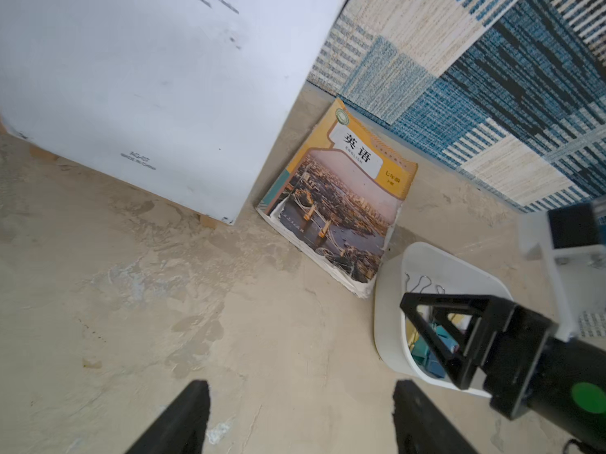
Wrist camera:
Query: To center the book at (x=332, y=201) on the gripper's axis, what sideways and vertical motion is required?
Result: Right: 4.0 centimeters, down: 4.2 centimeters.
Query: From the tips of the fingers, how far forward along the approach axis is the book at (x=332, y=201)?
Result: 30.1 centimeters.
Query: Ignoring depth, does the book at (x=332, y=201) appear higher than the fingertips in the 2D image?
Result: Yep.
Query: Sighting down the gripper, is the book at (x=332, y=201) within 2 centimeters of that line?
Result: Nope.
